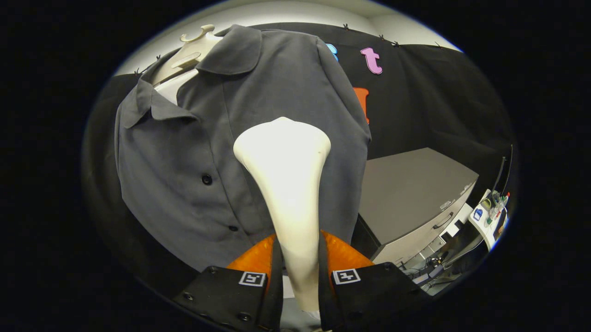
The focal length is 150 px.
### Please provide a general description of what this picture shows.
A fisheye view shows a gripper holding a cream-white device with a flared head in front of a dark grey button-up shirt on a hanger, with black curtains behind it.

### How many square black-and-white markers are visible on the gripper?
Two square black-and-white markers are visible on the gripper.

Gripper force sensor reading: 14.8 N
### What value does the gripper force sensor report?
The gripper force sensor reports 14.8 N.

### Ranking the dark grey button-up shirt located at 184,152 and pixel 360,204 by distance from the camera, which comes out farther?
pixel 360,204

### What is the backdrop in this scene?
The backdrop consists of black curtains hung below a light-coloured wall.

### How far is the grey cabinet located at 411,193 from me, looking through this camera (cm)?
28.6 cm

